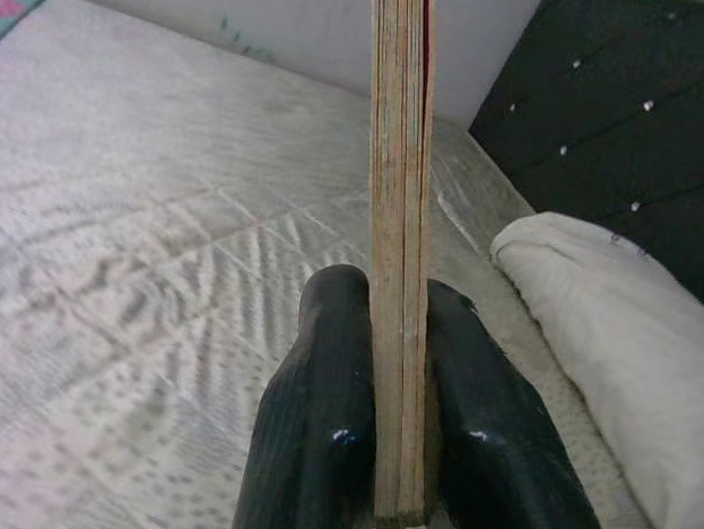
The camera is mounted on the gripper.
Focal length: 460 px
Input: How far off is the spot at (70, 150) from whoever took this picture?
a: 128.4 centimetres
b: 68.0 centimetres
Output: b
Input: Which of the spot at (420, 457) and the spot at (192, 44) is at the greater distance from the camera?
a: the spot at (420, 457)
b: the spot at (192, 44)
Output: b
Input: Guess how far the spot at (653, 393) is from the lens.
a: 107.5 centimetres
b: 61.5 centimetres
c: 187.9 centimetres
Output: b
Input: Let me know the depth of the spot at (208, 119).
a: 179.2 centimetres
b: 91.7 centimetres
c: 350.2 centimetres
Output: b
Input: Let me know the depth of the spot at (153, 509).
a: 63.5 centimetres
b: 38.0 centimetres
Output: b
Input: Give me the depth of the spot at (54, 280).
a: 78.6 centimetres
b: 122.1 centimetres
c: 50.6 centimetres
d: 189.5 centimetres
Output: c
